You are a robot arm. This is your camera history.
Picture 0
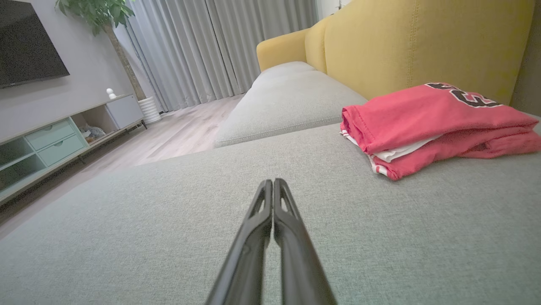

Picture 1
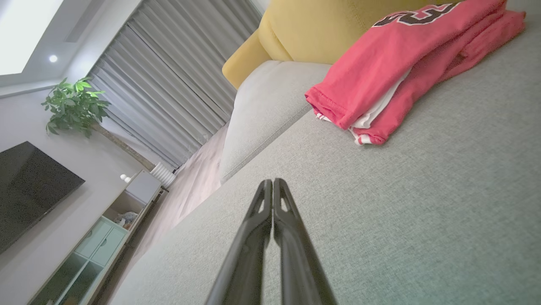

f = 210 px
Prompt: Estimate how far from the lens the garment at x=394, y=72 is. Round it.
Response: 0.2 m

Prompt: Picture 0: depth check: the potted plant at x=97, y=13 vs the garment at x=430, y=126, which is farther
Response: The potted plant

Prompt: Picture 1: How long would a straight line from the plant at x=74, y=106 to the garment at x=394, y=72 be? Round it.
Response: 3.6 m

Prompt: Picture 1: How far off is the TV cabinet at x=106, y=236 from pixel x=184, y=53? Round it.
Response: 2.8 m

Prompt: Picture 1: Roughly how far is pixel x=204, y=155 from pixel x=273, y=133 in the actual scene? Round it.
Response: 2.6 m

